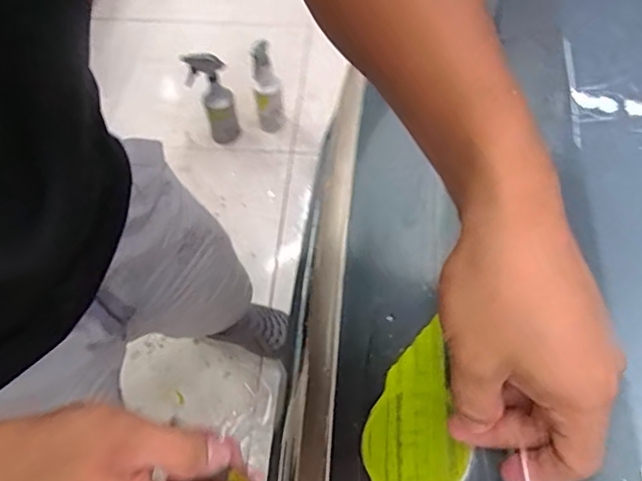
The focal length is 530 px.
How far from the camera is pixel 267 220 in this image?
153.2 cm

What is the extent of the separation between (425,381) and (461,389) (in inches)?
3.11

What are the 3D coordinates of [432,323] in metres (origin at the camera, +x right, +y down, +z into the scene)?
(0.069, 0.051, 0.331)

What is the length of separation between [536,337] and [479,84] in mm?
113

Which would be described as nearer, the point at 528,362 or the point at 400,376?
the point at 528,362

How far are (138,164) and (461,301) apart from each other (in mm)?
464

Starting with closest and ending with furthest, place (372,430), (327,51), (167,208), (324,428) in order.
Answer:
(372,430) → (324,428) → (167,208) → (327,51)

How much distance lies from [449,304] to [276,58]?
1.67 meters

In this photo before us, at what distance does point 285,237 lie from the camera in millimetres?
1517

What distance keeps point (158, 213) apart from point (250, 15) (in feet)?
4.46

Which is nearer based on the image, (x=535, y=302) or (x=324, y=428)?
(x=535, y=302)

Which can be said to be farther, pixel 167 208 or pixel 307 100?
pixel 307 100

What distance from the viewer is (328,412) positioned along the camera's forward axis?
36.1 centimetres

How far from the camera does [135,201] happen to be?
1.894 feet

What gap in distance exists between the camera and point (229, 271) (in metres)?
0.77

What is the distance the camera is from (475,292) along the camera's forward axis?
22.8 centimetres

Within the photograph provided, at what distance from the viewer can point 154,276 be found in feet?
2.04

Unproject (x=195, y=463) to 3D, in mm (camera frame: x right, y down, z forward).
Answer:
(-64, 113, 270)

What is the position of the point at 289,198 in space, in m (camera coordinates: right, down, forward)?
(-0.092, -0.123, 1.553)

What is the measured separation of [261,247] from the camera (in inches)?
58.93

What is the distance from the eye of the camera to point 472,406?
243mm

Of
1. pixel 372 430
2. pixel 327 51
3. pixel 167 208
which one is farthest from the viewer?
pixel 327 51

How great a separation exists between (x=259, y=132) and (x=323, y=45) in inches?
13.66
